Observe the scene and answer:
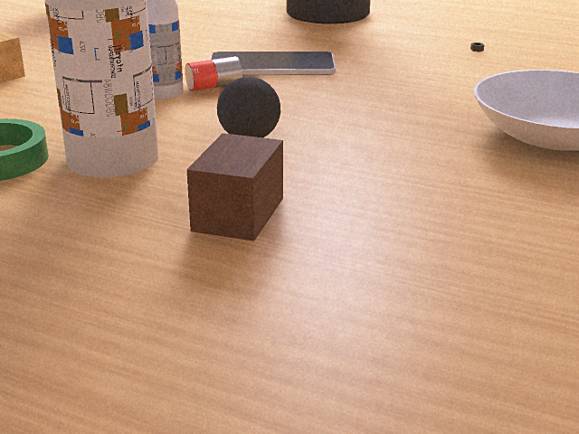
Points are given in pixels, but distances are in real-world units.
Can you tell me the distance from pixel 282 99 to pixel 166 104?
5.23 inches

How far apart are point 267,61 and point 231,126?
265 mm

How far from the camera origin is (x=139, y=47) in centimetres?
73.3

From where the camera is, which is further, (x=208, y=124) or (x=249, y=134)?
(x=208, y=124)

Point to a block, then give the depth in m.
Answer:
(235, 186), 0.643 m

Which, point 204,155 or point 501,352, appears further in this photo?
point 204,155

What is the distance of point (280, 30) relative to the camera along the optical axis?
1.22 meters

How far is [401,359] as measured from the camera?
527 millimetres

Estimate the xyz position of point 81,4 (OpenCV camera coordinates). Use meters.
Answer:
(-0.174, -0.178, 0.692)

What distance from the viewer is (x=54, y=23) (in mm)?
712

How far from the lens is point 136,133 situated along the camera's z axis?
2.493ft

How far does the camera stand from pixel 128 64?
0.73m

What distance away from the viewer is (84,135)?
749 millimetres

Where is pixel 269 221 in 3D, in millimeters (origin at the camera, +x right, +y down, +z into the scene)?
(-17, 4, 690)

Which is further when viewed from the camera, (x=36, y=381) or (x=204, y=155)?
(x=204, y=155)

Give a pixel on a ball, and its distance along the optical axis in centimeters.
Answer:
[249,108], 80.3 centimeters

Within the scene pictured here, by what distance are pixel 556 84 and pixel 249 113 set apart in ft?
1.16

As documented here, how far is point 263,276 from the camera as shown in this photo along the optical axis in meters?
0.61

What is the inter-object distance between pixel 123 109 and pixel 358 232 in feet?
0.80
